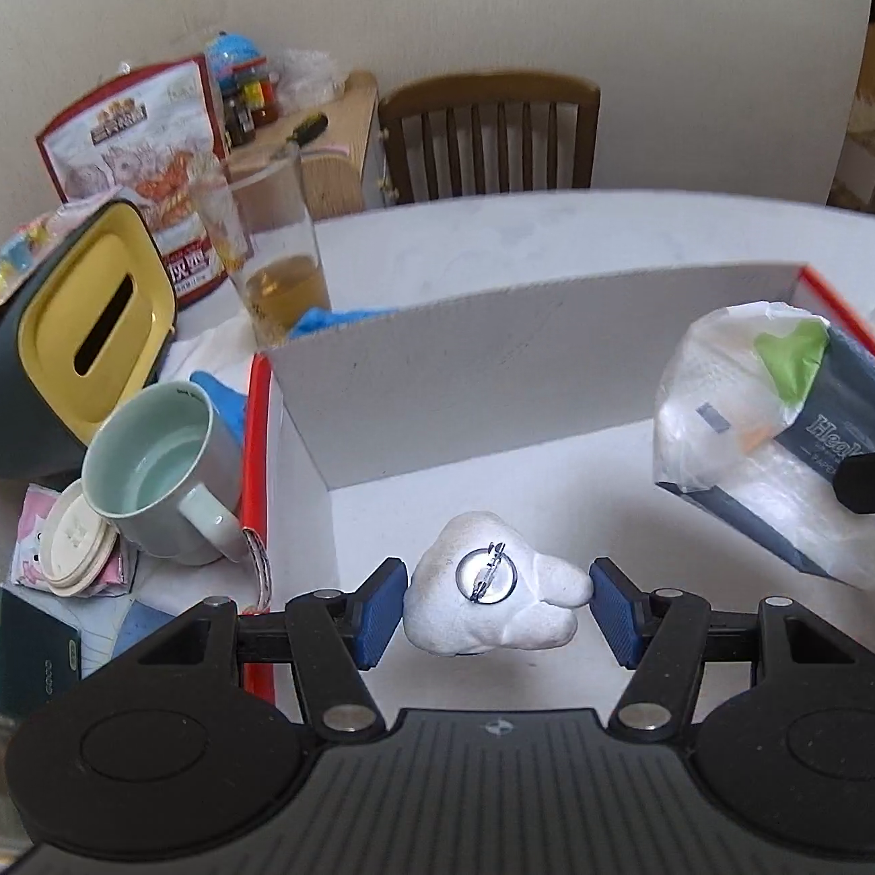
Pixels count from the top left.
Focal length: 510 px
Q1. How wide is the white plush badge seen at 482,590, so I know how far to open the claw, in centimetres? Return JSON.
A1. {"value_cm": 4.9}

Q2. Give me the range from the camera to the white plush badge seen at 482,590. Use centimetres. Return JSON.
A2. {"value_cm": 14.0}

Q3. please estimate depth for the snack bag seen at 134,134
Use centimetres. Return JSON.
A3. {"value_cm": 28.4}

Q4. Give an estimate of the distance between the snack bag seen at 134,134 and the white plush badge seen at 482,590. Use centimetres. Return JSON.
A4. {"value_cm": 46.1}

